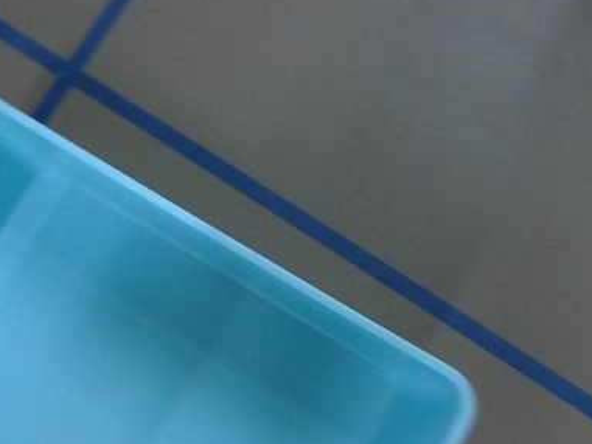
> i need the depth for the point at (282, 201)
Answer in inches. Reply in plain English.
Looking through the camera, the point at (282, 201) is about 15.6 in away.
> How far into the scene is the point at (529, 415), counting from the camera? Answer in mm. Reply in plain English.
The point at (529, 415) lies at roughly 385 mm from the camera.
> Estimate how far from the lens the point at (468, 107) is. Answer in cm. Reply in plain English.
Relative to the camera, the point at (468, 107) sits at a depth of 40.9 cm.
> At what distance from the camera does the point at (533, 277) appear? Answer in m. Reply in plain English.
The point at (533, 277) appears at a camera distance of 0.396 m.
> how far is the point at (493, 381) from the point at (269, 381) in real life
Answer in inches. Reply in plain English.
Going straight from the point at (269, 381) to the point at (493, 381) covers 4.7 in.
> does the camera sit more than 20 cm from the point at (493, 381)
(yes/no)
yes
